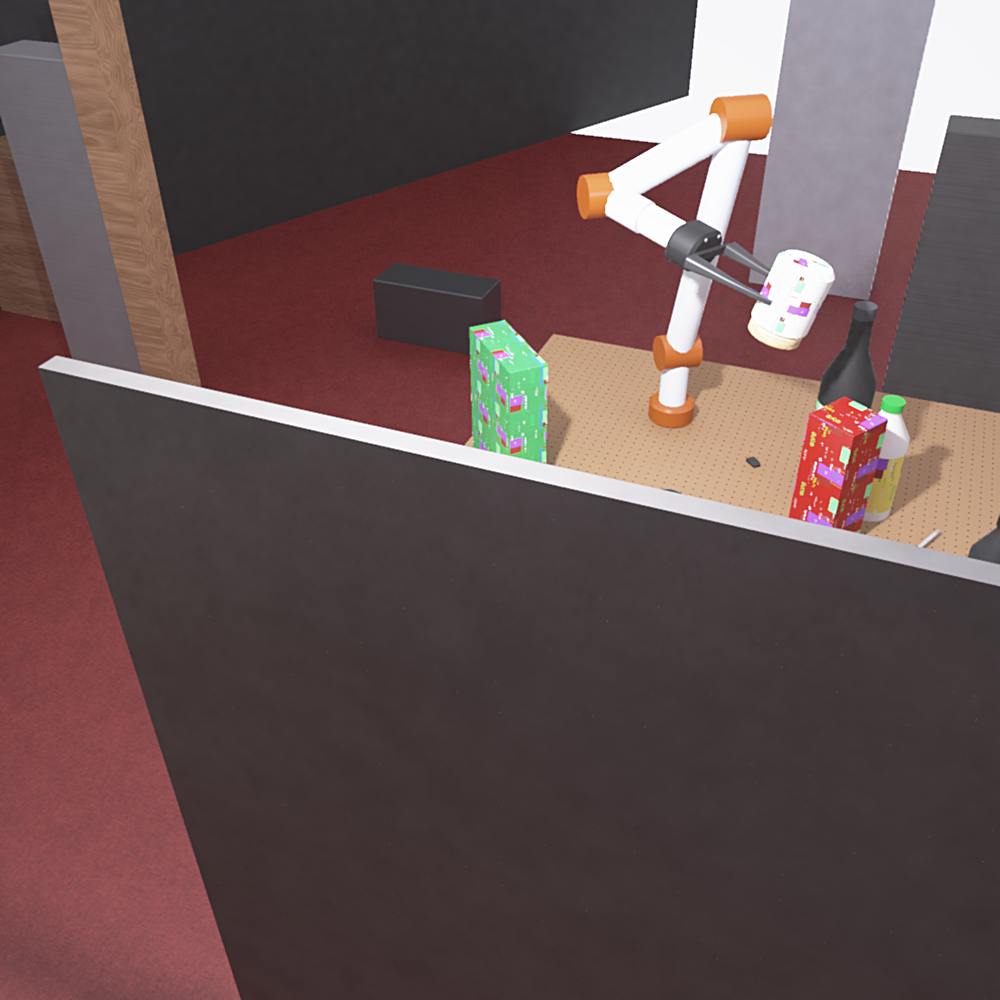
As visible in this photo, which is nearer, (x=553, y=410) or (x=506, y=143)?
(x=553, y=410)

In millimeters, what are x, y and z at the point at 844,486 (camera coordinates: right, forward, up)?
(458, 1335, 18)

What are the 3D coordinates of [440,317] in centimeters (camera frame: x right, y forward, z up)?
(-20.9, 353.5, 64.2)

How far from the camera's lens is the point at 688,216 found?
4641 millimetres

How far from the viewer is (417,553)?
2.412 feet

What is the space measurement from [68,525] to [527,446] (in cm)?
181.8

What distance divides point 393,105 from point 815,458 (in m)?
3.992

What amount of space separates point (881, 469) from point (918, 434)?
0.963 feet

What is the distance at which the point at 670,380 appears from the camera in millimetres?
1646

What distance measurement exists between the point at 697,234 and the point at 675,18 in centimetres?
529.8

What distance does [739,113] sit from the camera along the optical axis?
127.7 cm

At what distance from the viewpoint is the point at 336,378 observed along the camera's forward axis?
11.336ft

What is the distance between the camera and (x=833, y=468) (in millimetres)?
1331

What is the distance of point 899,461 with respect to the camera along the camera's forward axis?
1.416 m

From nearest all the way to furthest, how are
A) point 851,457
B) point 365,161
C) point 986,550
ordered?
point 986,550 → point 851,457 → point 365,161

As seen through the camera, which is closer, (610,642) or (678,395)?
(610,642)

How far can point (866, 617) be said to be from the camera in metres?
0.613

